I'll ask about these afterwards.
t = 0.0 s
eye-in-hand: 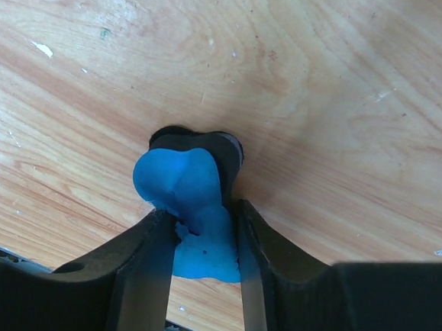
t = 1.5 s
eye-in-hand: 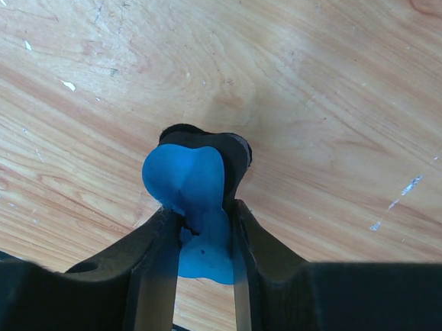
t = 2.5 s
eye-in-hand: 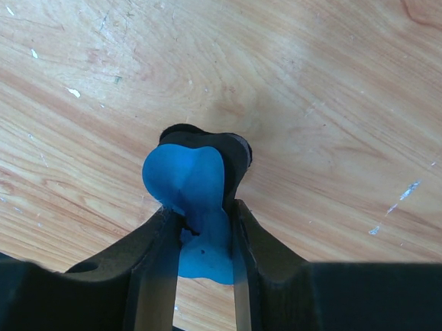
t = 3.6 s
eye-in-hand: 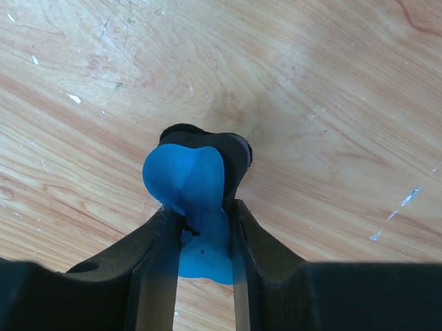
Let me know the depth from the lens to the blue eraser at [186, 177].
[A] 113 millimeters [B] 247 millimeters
A
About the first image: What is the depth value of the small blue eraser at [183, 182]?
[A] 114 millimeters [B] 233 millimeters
A
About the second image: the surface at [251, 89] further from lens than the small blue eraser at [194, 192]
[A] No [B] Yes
B
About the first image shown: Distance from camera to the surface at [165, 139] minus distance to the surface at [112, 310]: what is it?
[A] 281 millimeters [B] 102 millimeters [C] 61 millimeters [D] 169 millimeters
C
